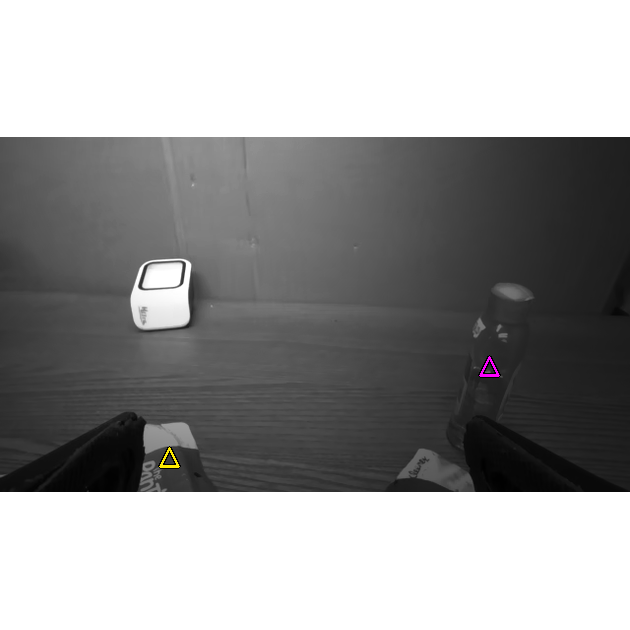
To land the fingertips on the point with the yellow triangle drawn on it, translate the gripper 12.6 cm to the left, 15.9 cm down and 12.7 cm forward.
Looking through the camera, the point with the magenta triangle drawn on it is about 27.4 cm away.
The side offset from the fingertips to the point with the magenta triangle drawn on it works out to 15.2 cm to the right.
